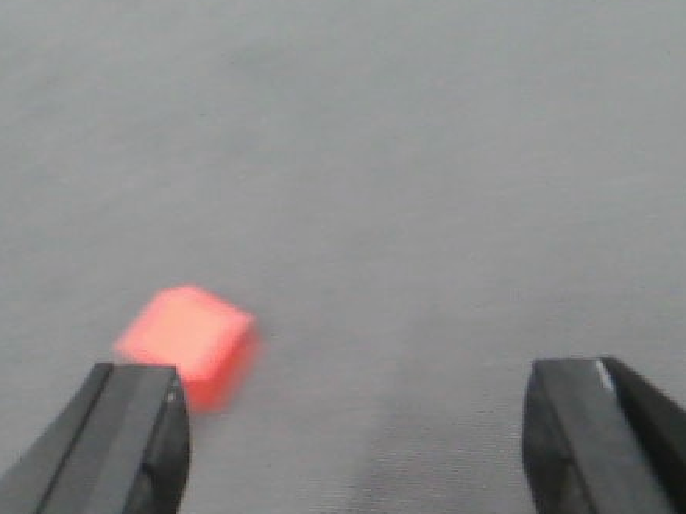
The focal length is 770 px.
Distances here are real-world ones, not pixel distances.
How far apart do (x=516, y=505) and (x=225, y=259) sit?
0.576 feet

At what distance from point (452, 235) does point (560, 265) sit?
55 mm

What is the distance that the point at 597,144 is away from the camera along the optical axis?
430 millimetres

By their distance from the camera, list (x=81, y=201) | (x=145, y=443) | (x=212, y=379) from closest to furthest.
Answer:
(x=145, y=443), (x=212, y=379), (x=81, y=201)

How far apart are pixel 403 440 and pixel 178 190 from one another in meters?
0.179

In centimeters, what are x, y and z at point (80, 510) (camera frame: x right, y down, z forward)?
(-2.9, 2.8, 8.9)

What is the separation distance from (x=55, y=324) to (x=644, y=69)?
1.189 feet

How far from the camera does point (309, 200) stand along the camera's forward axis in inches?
16.14

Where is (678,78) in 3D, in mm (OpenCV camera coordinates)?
(202, -107, 459)

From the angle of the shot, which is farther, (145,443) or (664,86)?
(664,86)

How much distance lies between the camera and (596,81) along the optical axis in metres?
0.459

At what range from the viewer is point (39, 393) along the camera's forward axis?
0.347m

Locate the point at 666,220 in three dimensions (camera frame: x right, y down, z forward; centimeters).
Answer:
(16.7, -1.9, 40.0)

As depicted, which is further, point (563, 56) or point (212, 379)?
point (563, 56)

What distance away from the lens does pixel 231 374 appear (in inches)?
13.76

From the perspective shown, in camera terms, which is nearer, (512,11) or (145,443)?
(145,443)

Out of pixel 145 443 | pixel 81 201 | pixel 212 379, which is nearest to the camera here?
pixel 145 443

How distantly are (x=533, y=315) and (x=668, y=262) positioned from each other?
7.6cm

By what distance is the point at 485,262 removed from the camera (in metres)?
0.386

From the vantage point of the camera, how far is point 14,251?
391mm

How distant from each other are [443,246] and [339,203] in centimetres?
6.0

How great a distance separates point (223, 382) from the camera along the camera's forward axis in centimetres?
34.3

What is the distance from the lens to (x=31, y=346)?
360 mm
